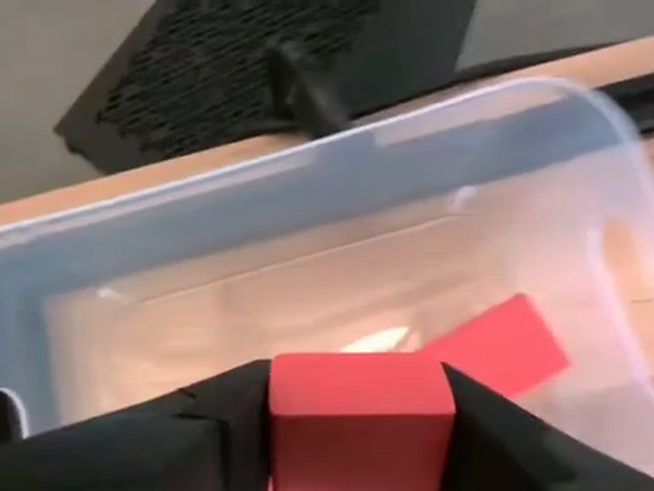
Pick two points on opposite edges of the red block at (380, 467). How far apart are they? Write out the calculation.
Real size ≈ 2.8 cm
Edge pixels: (273, 467), (443, 467)
Size in the image = 443 - 273 = 170 px
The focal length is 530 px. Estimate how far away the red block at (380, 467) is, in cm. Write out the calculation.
Distance = focal length × real size / size in the image = 530 × 2.8 / 170 = 8.7 cm
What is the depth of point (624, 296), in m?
0.208
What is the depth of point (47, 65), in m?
1.260
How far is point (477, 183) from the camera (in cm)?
21.9
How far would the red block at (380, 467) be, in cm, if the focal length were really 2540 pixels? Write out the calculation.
Distance = focal length × real size / size in the image = 2540 × 2.8 / 170 = 41.8 cm
